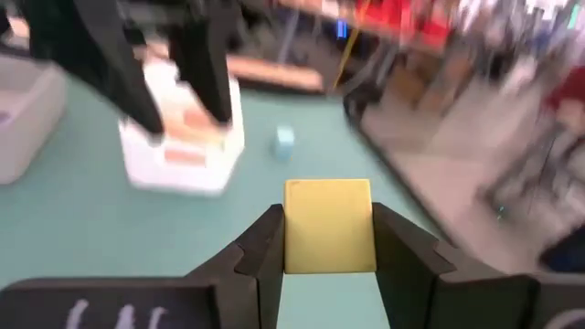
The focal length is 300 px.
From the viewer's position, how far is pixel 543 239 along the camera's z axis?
213.9cm

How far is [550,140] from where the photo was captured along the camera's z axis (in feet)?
6.805

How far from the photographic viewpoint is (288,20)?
2.495 metres

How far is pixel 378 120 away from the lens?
109.49 inches

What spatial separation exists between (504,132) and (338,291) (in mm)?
4197

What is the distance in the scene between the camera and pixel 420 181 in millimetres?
2202

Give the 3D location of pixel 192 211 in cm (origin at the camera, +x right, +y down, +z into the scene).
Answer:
(-12.4, 5.6, 36.4)

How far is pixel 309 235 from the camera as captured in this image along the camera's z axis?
0.093 meters

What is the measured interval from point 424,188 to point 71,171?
2174 mm

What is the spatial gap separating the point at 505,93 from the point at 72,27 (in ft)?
15.193

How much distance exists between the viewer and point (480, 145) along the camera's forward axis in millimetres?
3154

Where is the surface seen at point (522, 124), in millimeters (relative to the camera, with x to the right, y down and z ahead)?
(2829, -509, 3626)

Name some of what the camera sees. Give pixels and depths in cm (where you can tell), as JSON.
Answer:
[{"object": "white tray", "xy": [183, 138]}, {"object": "yellow block", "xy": [329, 228], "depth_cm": 9.4}]

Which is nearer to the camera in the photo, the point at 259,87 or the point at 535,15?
the point at 259,87

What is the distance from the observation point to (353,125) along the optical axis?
66.6cm

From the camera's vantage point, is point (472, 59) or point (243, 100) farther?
point (472, 59)

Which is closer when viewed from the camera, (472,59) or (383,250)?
(383,250)

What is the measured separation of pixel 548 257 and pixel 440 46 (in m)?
1.918
